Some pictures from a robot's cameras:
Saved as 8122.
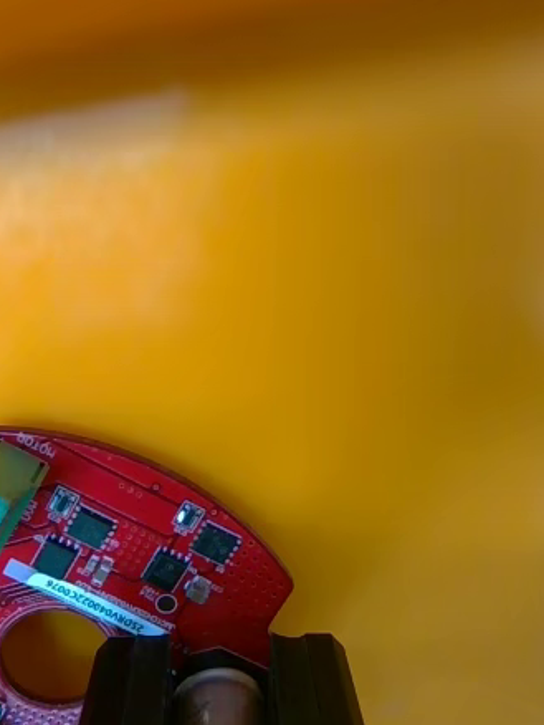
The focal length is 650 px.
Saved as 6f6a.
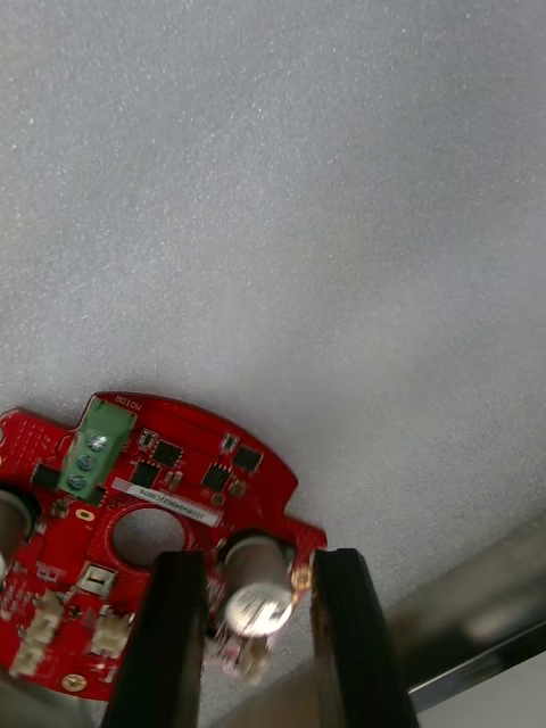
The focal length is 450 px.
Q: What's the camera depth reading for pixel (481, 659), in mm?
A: 114
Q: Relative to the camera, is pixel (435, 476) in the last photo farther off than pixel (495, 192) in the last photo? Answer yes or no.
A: Yes
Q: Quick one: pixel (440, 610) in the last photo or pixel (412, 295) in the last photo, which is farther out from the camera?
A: pixel (440, 610) in the last photo
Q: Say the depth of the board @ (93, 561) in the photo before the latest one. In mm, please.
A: 99
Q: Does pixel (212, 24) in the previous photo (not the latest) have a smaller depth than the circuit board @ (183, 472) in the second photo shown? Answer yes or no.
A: Yes
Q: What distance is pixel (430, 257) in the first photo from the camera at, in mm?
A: 91
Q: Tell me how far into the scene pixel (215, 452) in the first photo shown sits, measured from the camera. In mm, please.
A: 101
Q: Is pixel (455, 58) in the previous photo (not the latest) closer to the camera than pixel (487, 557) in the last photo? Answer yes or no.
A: Yes
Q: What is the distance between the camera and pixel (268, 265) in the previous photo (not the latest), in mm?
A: 90
